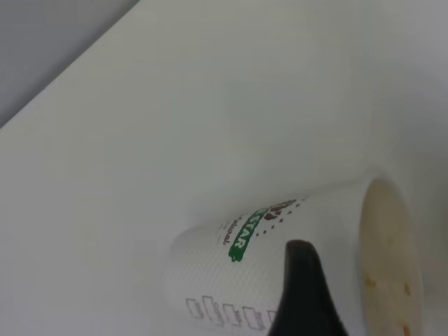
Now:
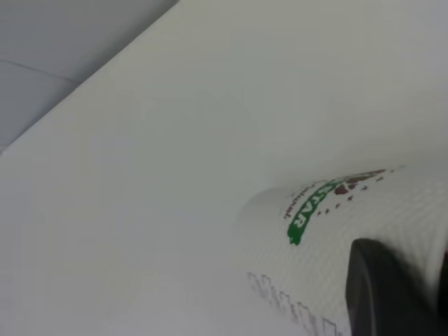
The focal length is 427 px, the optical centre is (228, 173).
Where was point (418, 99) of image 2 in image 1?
[255, 152]
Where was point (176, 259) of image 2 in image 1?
[90, 309]
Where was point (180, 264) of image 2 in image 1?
[94, 313]
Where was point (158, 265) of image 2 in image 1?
[74, 319]
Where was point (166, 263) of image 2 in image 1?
[81, 315]
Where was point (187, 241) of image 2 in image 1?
[98, 291]
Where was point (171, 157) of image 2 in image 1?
[72, 219]
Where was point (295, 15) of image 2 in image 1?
[159, 93]
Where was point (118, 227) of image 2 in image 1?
[30, 292]
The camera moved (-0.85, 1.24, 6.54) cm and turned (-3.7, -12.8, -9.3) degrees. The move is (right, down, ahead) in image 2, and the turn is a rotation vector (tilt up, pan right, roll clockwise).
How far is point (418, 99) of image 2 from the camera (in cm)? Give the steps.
In image 1: (255, 152)
Lens distortion: small
Corrected for the turn = (255, 152) rotated by (3.7, 12.8, 9.3) degrees = (359, 136)
Disparity in x = 359 − 418 = -59 px
Pixels from centre = 359 − 228 = 131 px
Depth = (focal length × move right − pixels from centre × move ahead) / disparity = (427 × (-0.85) − 131 × 6.54) / (-59) = (-362.95 − 856.74) / (-59) = -1219.69 / (-59) = 20.7 cm
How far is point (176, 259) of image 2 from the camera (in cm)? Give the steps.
In image 1: (90, 309)
Lens distortion: small
Corrected for the turn = (90, 309) rotated by (3.7, 12.8, 9.3) degrees = (174, 258)
Disparity in x = 174 − 176 = -2 px, too small to triangulate
Depth by eye ≈ 30.8 cm
